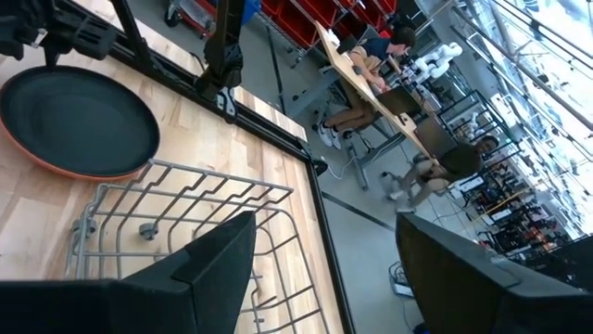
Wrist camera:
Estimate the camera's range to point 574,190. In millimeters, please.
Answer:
4088 mm
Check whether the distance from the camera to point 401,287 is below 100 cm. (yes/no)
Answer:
No
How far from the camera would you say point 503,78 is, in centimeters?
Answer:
461.8 cm
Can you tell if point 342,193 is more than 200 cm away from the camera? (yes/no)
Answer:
Yes
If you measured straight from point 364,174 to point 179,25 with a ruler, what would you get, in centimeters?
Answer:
231.0 cm
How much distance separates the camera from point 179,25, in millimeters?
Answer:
2361 mm
